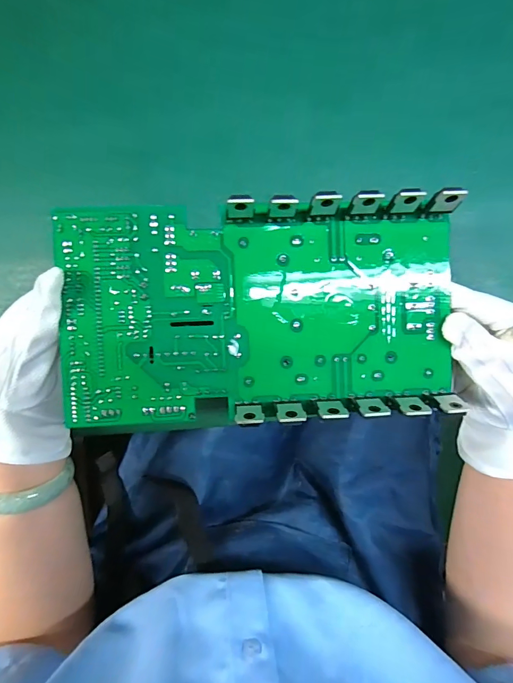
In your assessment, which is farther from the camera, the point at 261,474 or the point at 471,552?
the point at 261,474

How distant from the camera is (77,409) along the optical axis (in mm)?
230

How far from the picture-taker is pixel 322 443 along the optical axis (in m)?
0.422

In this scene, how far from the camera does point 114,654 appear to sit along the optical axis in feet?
0.839

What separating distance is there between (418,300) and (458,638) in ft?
0.954

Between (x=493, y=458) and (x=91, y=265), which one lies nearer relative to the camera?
(x=91, y=265)

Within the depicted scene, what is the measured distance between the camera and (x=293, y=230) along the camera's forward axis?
234mm

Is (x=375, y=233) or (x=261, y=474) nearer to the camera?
(x=375, y=233)

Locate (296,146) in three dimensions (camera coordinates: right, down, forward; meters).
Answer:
(0.031, -0.152, 0.310)

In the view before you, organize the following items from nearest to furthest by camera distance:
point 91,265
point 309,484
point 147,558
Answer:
point 91,265 → point 147,558 → point 309,484

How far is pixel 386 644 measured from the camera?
0.269 metres

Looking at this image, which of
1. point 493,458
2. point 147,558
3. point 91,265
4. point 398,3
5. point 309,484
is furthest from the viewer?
point 309,484

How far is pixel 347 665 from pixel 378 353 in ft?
0.686

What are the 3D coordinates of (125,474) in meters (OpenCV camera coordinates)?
(-0.160, 0.162, 0.483)

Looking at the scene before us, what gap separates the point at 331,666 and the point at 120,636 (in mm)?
143

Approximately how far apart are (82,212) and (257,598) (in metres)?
0.287

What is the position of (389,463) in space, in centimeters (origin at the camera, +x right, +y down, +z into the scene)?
(13.1, 12.0, 39.0)

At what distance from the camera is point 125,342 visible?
0.755 ft

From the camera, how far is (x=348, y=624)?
284 mm

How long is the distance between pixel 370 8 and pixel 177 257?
259mm

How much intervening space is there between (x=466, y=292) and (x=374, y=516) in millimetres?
242

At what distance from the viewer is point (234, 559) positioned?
0.355m

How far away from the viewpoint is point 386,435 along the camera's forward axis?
0.386 m
